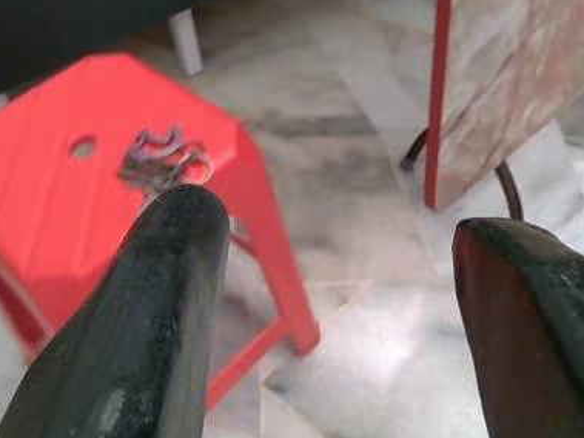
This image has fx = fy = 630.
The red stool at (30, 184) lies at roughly 631 mm from the camera.
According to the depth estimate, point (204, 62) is 1446 mm from the camera.
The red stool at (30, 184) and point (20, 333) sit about 334 mm from each other.
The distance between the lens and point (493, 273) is 85 mm.
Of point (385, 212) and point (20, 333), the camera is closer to point (20, 333).
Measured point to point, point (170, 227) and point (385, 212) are 1074 mm apart.
